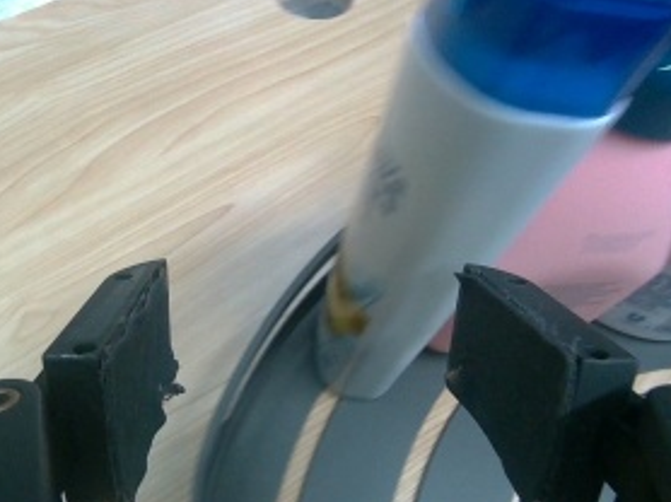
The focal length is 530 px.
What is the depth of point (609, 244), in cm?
14.6
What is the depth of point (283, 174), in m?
0.263
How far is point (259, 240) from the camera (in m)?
0.243
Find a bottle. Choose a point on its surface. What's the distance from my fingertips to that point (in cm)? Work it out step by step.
Where the fingertips would meet: pixel (310, 320), depth: about 11.4 cm
Bottle: pixel (522, 63), depth: about 9.2 cm
Ahead = object depth - fingertip depth = 9.2 - 11.4 = -2.2 cm
Right of the fingertips: about 3.6 cm
Down from the fingertips: about -4.7 cm
Straight-line distance = sqrt(ahead^2 + right^2 + down^2) = sqrt((-2.2)^2 + 3.6^2 + (-4.7)^2) = 6.3 cm
